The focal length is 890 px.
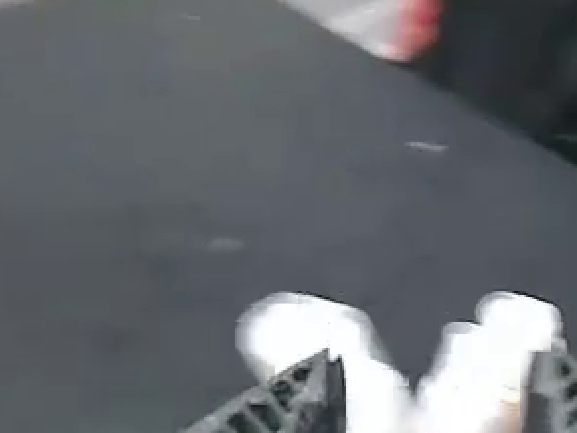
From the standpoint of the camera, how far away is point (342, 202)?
1.718 feet

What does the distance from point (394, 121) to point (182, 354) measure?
8.08 inches

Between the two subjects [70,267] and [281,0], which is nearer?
[70,267]

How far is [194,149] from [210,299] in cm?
11.5

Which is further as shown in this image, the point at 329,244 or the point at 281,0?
the point at 281,0

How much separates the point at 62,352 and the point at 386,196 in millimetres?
195

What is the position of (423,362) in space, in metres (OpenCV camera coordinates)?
(0.068, 0.074, 0.449)

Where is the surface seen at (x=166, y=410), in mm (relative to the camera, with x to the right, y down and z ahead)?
(-57, 93, 442)

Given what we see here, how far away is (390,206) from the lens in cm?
52.1

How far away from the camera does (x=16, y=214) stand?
531 millimetres

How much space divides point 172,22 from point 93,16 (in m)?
0.06

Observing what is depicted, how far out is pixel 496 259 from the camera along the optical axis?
490 millimetres

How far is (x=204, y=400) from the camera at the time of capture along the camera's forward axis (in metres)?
0.44

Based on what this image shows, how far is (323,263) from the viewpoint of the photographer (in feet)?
1.62

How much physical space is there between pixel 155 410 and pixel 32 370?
2.59 inches

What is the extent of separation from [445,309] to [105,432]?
178 mm

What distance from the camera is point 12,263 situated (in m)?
0.51

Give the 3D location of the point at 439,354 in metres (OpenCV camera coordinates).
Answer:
(0.077, 0.071, 0.452)

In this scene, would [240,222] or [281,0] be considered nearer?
[240,222]

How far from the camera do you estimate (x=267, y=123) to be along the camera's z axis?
571 millimetres

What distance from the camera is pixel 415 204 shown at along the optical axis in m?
0.52
